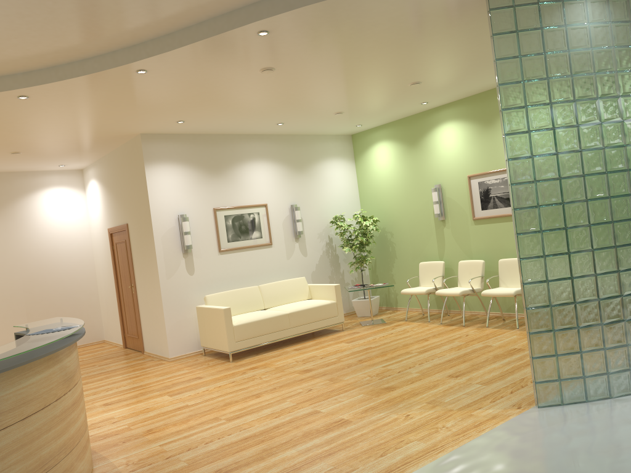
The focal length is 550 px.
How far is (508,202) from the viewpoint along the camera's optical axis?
7930 millimetres

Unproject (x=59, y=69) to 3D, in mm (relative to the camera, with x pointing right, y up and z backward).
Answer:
(-2435, 1585, -5196)

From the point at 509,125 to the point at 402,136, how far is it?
16.9 ft

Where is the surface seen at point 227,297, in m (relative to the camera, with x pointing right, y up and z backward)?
(-1.33, -0.91, -8.21)

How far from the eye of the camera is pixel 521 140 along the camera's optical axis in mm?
4339

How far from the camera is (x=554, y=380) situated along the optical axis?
436cm

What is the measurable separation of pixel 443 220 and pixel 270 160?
120 inches

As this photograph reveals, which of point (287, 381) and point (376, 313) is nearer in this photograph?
point (287, 381)

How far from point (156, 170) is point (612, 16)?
19.8ft

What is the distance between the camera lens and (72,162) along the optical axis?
963cm

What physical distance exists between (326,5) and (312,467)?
3.42m

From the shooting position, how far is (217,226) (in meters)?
8.57

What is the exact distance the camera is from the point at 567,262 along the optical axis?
4344mm

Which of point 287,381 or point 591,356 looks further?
point 287,381

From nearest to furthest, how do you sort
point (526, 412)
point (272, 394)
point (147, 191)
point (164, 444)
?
point (526, 412)
point (164, 444)
point (272, 394)
point (147, 191)

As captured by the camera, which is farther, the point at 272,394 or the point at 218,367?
the point at 218,367

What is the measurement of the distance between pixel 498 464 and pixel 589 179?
2333 mm

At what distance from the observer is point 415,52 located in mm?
5720

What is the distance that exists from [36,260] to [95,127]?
3.89 m

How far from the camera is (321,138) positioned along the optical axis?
998cm

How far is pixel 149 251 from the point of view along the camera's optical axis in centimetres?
816

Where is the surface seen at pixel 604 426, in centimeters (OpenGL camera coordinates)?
(205, -135, -387)

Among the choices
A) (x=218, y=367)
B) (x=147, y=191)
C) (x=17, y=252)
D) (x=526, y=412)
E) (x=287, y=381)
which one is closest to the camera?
(x=526, y=412)
